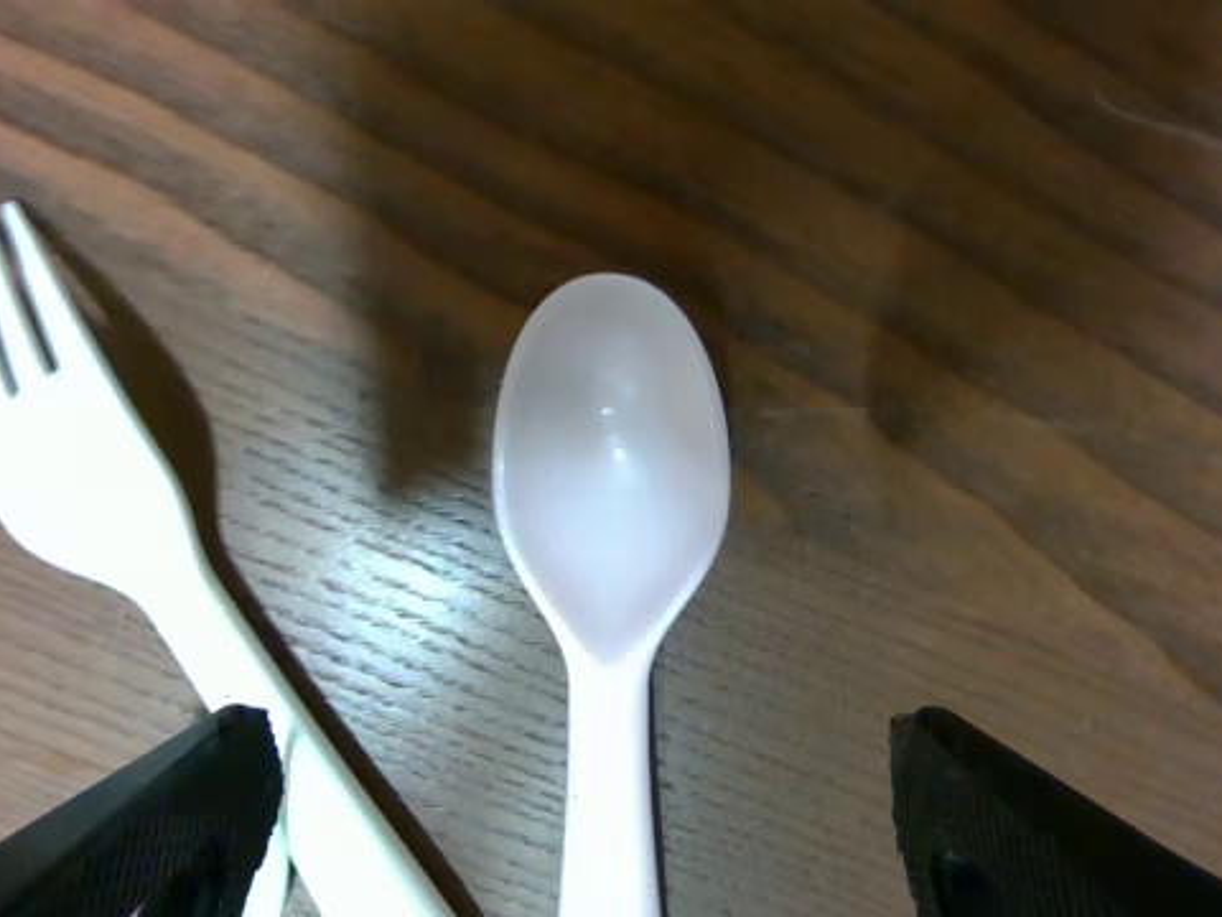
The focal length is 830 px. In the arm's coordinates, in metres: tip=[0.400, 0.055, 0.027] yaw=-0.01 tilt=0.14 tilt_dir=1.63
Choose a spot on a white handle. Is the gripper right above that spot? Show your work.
White handle: at (596, 778)
Where the gripper would land: (566, 617)
Offset right in the image ~ 0.005 m
Offset up in the image ~ -0.032 m
Image right, in the arm's axes = (cos(yaw), sin(yaw)) = (cos(-0.01), sin(-0.01)) = (1.000, -0.010)
Image up, in the arm's axes = (-sin(yaw), cos(yaw)) = (0.010, 1.000)
Move = offset right * image right + offset up * image up = 0.005 * (1.000, -0.010) + (-0.032) * (0.010, 1.000) = (0.005, -0.032) m
New position = tip + move = (0.400, 0.055) + (0.005, -0.032) = (0.405, 0.023) m
Length of the move = sqrt(0.005**2 + (-0.032)**2) = 0.032 m
Lined up (within 0.02 m)? 0.032 >= 0.02, so no
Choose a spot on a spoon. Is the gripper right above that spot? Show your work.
Spoon: at (607, 436)
Where the gripper would land: (566, 617)
Offset right in the image ~ 0.006 m
Offset up in the image ~ 0.028 m
Image right, in the arm's axes = (cos(yaw), sin(yaw)) = (cos(-0.01), sin(-0.01)) = (1.000, -0.010)
Image up, in the arm's axes = (-sin(yaw), cos(yaw)) = (0.010, 1.000)
Move = offset right * image right + offset up * image up = 0.006 * (1.000, -0.010) + 0.028 * (0.010, 1.000) = (0.006, 0.028) m
New position = tip + move = (0.400, 0.055) + (0.006, 0.028) = (0.406, 0.083) m
Length of the move = sqrt(0.006**2 + 0.028**2) = 0.029 m
Lined up (within 0.02 m)? 0.029 >= 0.02, so no
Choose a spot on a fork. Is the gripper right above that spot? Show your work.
Fork: at (64, 459)
Where the gripper would land: (566, 617)
Offset right in the image ~ -0.074 m
Offset up in the image ~ 0.023 m
Image right, in the arm's axes = (cos(yaw), sin(yaw)) = (cos(-0.01), sin(-0.01)) = (1.000, -0.010)
Image up, in the arm's axes = (-sin(yaw), cos(yaw)) = (0.010, 1.000)
Move = offset right * image right + offset up * image up = -0.074 * (1.000, -0.010) + 0.023 * (0.010, 1.000) = (-0.074, 0.024) m
New position = tip + move = (0.400, 0.055) + (-0.074, 0.024) = (0.326, 0.079) m
Length of the move = sqrt((-0.074)**2 + 0.024**2) = 0.078 m
Lined up (within 0.02 m)? 0.078 >= 0.02, so no
